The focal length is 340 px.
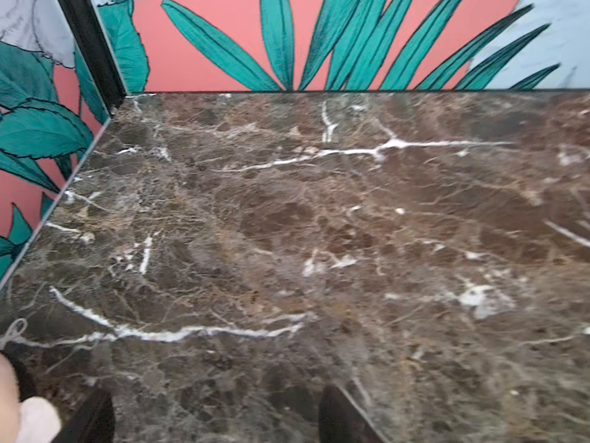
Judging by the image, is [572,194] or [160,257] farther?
[572,194]

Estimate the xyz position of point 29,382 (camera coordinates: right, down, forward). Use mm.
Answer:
(-166, 96, 185)

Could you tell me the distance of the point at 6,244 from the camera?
0.33m

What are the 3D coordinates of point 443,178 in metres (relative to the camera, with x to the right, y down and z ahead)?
(0.131, -0.039, 0.361)

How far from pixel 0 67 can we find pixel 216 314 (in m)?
0.34

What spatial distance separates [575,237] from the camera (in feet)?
1.06

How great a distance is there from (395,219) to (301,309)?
118mm

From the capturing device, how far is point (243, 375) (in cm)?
24.6

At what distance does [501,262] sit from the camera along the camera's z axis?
308 mm

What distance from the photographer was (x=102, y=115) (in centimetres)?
48.5

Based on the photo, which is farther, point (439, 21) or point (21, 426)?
point (439, 21)

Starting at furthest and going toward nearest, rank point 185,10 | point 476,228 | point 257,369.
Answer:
point 185,10
point 476,228
point 257,369

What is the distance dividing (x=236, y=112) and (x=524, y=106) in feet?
1.00

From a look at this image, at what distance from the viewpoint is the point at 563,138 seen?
0.39 m

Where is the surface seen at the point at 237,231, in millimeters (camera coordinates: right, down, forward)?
(-56, 9, 319)

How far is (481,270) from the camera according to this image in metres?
0.30

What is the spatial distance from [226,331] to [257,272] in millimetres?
54

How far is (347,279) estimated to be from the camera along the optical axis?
295 millimetres

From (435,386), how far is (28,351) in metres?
0.30

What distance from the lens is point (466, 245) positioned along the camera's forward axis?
1.039 feet

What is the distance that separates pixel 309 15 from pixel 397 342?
34.7cm

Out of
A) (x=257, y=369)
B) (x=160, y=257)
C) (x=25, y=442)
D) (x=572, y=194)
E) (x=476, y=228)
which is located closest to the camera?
(x=25, y=442)

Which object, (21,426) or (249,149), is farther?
(249,149)
